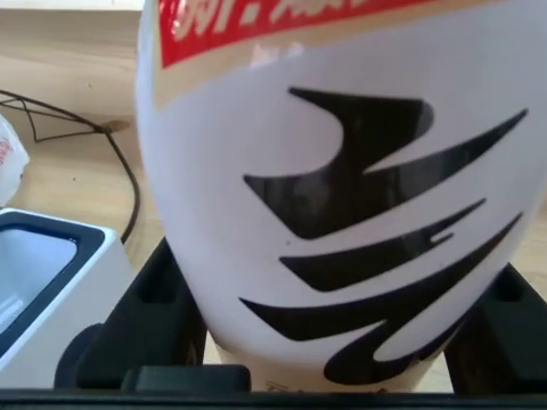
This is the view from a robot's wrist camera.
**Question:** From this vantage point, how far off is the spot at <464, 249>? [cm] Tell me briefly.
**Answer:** 6.2 centimetres, roughly.

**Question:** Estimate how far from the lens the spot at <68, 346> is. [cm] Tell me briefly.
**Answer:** Depth: 19.6 centimetres.

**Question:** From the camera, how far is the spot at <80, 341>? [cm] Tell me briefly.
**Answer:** 20.1 centimetres.

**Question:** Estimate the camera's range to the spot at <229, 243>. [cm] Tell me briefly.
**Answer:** The camera is 6.5 centimetres from the spot at <229, 243>.

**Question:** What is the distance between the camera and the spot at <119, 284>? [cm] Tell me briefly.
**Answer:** The spot at <119, 284> sits about 22.6 centimetres away.

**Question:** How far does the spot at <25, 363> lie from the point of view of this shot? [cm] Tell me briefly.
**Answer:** Approximately 17.4 centimetres.

